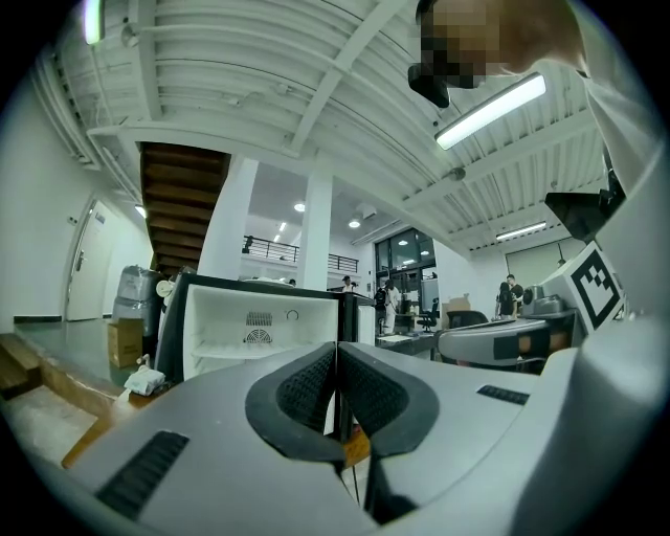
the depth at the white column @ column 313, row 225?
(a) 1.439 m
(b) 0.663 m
(a)
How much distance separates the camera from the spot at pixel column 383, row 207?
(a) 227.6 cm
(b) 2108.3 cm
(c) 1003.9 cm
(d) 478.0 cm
(a)
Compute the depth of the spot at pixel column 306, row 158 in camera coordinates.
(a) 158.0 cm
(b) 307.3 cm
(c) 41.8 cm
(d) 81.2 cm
(a)
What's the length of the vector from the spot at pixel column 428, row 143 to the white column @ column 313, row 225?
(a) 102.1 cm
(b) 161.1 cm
(b)
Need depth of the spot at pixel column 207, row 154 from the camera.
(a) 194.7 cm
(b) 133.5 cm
(b)
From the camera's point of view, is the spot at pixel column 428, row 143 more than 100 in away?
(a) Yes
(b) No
(b)
